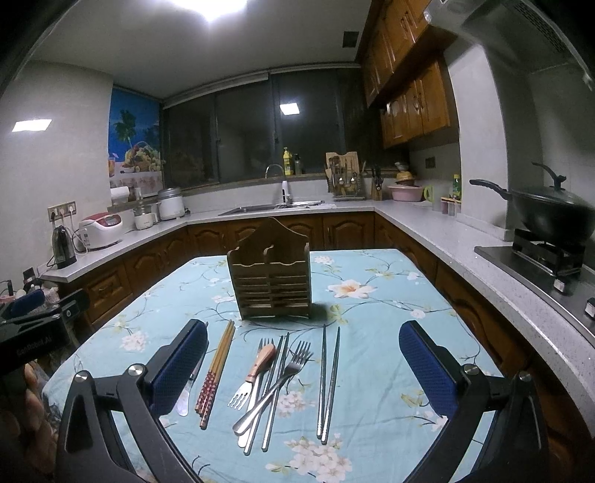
Tell me how far into the scene the point at <244, 71> sits, measured from the camera. No need to be exact.

1.7 m.

the point at <254, 150> vs the point at <355, 228>, which is further away

The point at <254, 150>.

Determine whether the point at <214, 184> or the point at <424, 223> is closer to the camera.

The point at <424, 223>.

What depth does the camera see the point at <402, 364> at? No need to be exact.

0.3 m.

What's the depth to the point at <220, 135>? No need to be exact.

2.1 m.

What's the spatial distance between the point at <214, 184> and the point at <244, 71>? No need to be exact.

1.3 m.

